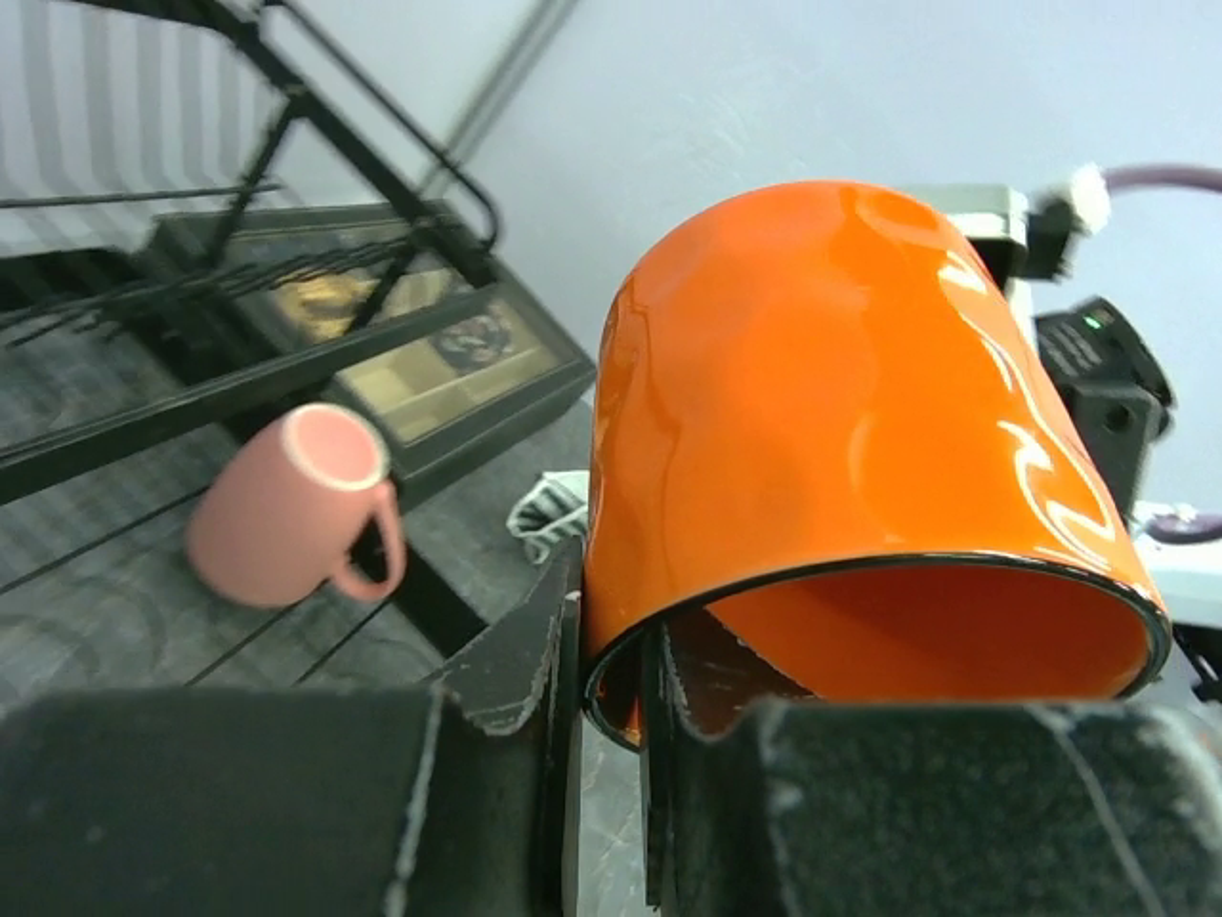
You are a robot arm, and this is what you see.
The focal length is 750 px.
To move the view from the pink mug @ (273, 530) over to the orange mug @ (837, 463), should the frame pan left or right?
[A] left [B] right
[B] right
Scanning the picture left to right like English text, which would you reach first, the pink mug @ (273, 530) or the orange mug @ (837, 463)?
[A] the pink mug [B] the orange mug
[A] the pink mug
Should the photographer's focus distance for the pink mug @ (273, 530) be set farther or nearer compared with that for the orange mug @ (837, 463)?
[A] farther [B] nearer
[A] farther
